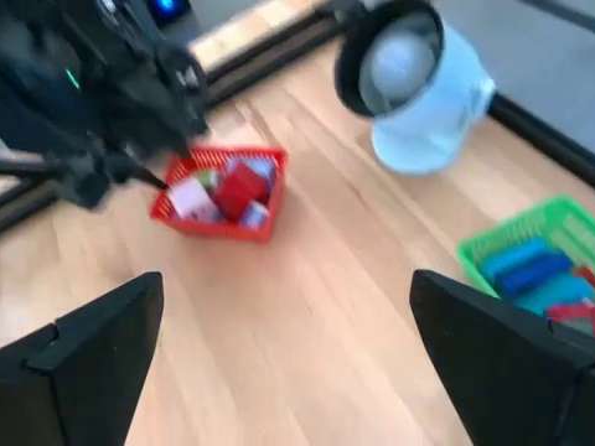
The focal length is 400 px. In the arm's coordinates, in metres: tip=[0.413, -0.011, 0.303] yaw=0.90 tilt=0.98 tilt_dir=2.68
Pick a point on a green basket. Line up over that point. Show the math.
Green basket: at (559, 222)
Going straight down, the gripper lands at: (370, 426)
Error right in the image: about 0.200 m
Error up in the image: about 0.159 m
Image right, in the arm's axes = (cos(yaw), sin(yaw)) = (cos(0.90), sin(0.90)) = (0.622, 0.783)
Image up, in the arm's axes = (-sin(yaw), cos(yaw)) = (-0.783, 0.622)
Move = error right * image right + error up * image up = 0.200 * (0.622, 0.783) + 0.159 * (-0.783, 0.622) = (0.000, 0.255) m
Target = tip + move = (0.413, -0.011) + (0.000, 0.255) = (0.413, 0.244) m
Distance to move = sqrt(0.000^2 + 0.255^2) = 0.255 m
Lined up before moving (within 0.02 m)? 0.255 >= 0.02, so no
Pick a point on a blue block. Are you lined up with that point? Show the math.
Blue block: at (518, 254)
Going straight down, the gripper lands at: (370, 426)
Error right in the image: about 0.156 m
Error up in the image: about 0.132 m
Image right, in the arm's axes = (cos(yaw), sin(yaw)) = (cos(0.90), sin(0.90)) = (0.622, 0.783)
Image up, in the arm's axes = (-sin(yaw), cos(yaw)) = (-0.783, 0.622)
Move = error right * image right + error up * image up = 0.156 * (0.622, 0.783) + 0.132 * (-0.783, 0.622) = (-0.006, 0.204) m
Target = tip + move = (0.413, -0.011) + (-0.006, 0.204) = (0.407, 0.193) m
Distance to move = sqrt((-0.006)^2 + 0.204^2) = 0.204 m
Lined up (within 0.02 m)? 0.204 >= 0.02, so no
